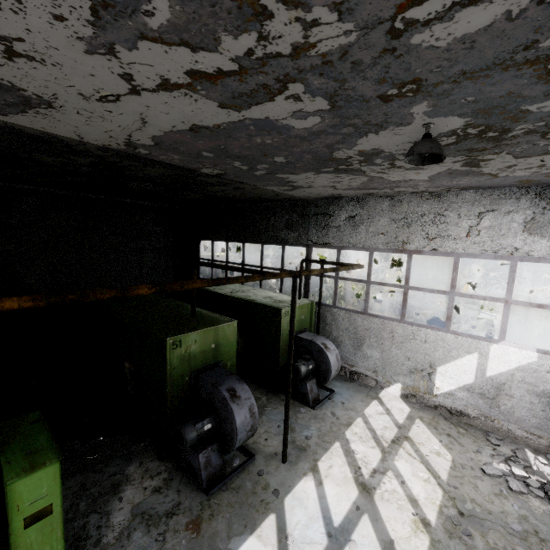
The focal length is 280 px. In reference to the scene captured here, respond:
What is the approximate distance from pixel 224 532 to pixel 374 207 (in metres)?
9.55

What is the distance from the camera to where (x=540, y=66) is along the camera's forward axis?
252cm

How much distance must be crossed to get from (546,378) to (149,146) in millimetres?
11012

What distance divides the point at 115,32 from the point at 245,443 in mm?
7955

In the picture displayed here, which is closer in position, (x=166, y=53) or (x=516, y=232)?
(x=166, y=53)

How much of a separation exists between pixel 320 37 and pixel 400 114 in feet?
5.89

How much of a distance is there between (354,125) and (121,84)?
3025 millimetres

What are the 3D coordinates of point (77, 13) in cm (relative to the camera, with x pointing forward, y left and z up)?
(217, 155, 206)

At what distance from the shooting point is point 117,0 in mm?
2029

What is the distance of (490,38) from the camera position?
2.21 meters

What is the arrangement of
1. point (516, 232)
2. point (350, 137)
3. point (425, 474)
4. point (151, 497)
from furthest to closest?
point (516, 232) → point (425, 474) → point (151, 497) → point (350, 137)

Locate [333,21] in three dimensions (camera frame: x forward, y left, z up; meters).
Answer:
(2.12, -0.45, 1.96)

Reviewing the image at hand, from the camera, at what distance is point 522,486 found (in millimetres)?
6152

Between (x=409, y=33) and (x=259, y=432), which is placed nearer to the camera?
(x=409, y=33)

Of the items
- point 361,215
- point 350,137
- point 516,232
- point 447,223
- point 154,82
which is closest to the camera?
point 154,82

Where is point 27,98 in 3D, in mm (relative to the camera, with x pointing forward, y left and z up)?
(3643, 3284, 2339)

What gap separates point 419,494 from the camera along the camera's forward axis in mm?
5848

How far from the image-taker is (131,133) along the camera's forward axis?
4750mm

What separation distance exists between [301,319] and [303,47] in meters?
8.26

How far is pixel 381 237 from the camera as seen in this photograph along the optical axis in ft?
31.6

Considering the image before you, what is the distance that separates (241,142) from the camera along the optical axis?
16.1ft

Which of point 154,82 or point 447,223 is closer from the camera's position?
point 154,82

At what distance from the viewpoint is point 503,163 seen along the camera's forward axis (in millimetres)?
5383
